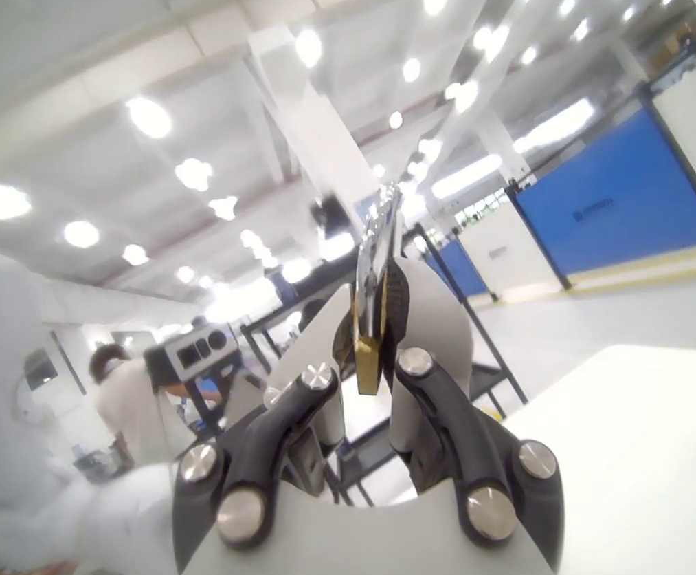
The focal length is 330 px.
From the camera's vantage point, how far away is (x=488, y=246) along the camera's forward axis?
3.662m

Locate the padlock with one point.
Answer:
(368,362)

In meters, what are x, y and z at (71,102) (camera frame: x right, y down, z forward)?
(-1.884, -1.252, 2.267)

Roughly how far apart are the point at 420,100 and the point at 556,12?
1910 mm

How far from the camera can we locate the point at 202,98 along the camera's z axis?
9.910 feet

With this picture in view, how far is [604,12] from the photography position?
151.97 inches

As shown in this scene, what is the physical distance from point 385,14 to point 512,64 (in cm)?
243.1

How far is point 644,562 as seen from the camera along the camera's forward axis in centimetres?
24.2

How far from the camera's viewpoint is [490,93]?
14.445ft

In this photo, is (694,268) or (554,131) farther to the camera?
(554,131)

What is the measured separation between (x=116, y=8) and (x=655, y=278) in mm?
4100

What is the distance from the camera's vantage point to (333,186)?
8.771 feet

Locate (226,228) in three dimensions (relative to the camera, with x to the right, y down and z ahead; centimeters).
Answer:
(-179.8, -87.2, 503.8)

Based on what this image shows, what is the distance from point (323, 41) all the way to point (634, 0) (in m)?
4.469

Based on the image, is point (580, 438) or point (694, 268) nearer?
point (580, 438)

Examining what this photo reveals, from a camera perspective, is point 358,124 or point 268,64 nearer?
point 268,64

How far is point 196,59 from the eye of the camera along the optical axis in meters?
2.325

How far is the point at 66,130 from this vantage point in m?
2.292
